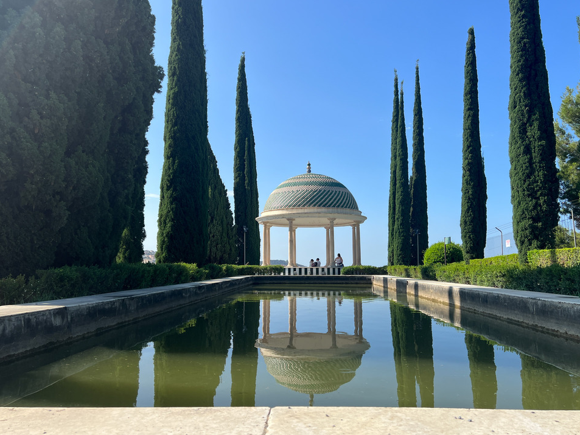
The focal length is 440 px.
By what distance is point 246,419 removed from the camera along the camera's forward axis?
2312 mm

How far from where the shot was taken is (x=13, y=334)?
185 inches

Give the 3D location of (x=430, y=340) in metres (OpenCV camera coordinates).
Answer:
(1.86, 1.63, 5.80)

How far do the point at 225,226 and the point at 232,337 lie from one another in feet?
62.8

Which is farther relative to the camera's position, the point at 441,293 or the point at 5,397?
the point at 441,293

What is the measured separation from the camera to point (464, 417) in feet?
7.69

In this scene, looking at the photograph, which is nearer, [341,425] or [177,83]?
[341,425]

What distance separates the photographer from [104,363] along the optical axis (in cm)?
445

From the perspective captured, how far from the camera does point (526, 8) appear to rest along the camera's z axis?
14.3 meters

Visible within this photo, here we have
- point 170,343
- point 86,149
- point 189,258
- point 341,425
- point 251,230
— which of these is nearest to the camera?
point 341,425

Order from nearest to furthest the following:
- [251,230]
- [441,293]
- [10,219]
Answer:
[10,219], [441,293], [251,230]

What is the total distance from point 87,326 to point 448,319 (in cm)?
613

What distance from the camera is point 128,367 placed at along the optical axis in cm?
425

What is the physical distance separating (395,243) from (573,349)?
71.9 feet

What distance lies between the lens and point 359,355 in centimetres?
473

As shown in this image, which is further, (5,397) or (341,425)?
(5,397)

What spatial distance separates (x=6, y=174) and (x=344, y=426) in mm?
7652

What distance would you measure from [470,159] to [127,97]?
15164 mm

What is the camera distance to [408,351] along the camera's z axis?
5035 millimetres

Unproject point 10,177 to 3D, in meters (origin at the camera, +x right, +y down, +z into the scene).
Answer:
(-4.84, -0.70, 7.59)

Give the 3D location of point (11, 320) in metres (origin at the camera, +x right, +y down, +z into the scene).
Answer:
(-2.97, 1.10, 4.67)

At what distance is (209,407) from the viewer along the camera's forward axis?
8.38ft

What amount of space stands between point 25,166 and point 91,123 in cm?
199
